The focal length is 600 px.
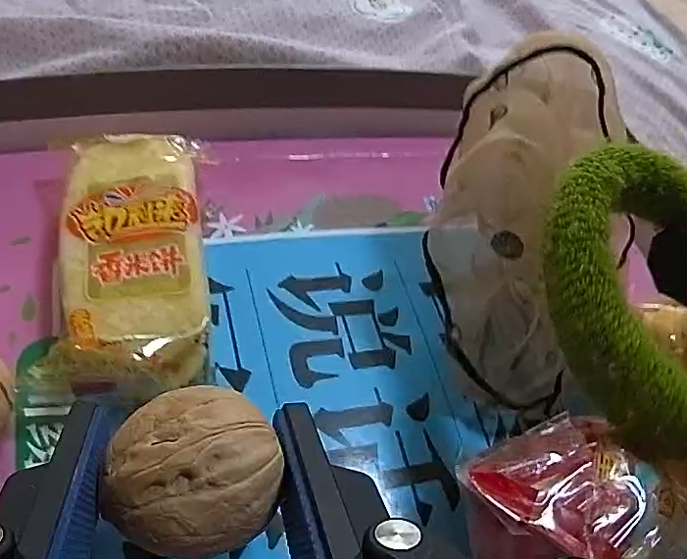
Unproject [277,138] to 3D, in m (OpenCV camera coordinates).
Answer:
(-0.024, -0.054, 0.227)

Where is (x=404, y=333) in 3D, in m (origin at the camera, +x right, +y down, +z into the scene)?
(0.019, 0.017, 0.186)

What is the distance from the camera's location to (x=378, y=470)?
156mm

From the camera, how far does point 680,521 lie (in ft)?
0.371

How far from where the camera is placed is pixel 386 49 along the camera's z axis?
286 millimetres

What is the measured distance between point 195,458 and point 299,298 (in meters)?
0.093

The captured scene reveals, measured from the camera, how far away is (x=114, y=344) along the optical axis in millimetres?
135

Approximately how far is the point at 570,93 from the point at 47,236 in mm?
168

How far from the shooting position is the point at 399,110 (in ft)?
0.784

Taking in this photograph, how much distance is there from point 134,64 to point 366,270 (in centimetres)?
12.8

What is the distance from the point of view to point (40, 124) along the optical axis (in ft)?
0.621

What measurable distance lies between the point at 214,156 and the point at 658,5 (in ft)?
1.828

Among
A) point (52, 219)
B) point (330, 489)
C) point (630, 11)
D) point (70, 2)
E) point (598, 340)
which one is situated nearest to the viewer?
point (330, 489)

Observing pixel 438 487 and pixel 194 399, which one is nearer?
pixel 194 399

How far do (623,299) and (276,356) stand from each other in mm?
95

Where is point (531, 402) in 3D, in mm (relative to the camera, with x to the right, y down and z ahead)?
(56, 35, 170)

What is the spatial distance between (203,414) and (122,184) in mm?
87

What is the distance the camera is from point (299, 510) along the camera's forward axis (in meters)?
0.092

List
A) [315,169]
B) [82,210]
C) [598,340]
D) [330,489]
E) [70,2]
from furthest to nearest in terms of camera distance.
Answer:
[70,2]
[315,169]
[82,210]
[598,340]
[330,489]

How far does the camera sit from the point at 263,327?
17.5 centimetres

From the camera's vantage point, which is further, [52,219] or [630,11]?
[630,11]

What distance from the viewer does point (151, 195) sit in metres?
0.162

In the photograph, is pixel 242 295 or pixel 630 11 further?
pixel 630 11
